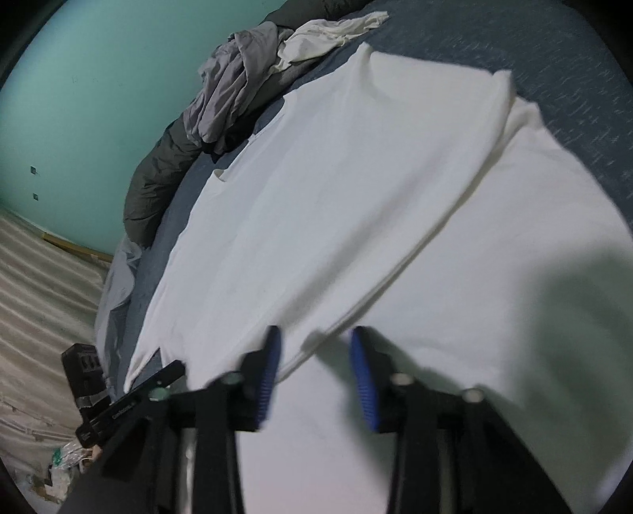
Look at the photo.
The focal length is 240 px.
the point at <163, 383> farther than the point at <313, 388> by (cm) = 9.3
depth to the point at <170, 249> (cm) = 53.9
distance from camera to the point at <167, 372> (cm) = 23.0
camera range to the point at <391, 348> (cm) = 10.4
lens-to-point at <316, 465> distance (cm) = 10.3
